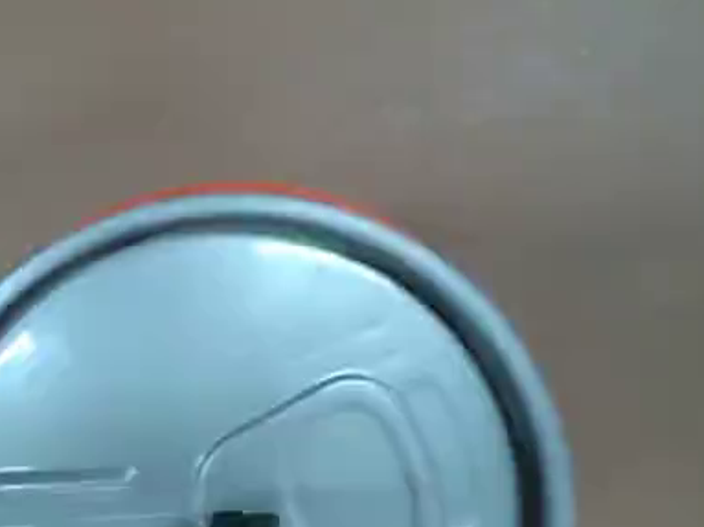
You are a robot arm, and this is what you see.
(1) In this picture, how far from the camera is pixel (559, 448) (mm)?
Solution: 173 mm or so.
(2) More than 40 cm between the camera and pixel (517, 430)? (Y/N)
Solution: N
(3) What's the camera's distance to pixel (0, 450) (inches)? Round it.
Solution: Pixel (0, 450) sits about 6 in away.
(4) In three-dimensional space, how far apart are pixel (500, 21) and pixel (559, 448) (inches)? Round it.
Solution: It comes to 11 in.
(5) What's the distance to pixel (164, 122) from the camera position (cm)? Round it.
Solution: I'd say 37 cm.
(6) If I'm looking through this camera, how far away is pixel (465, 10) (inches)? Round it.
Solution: 15 in.
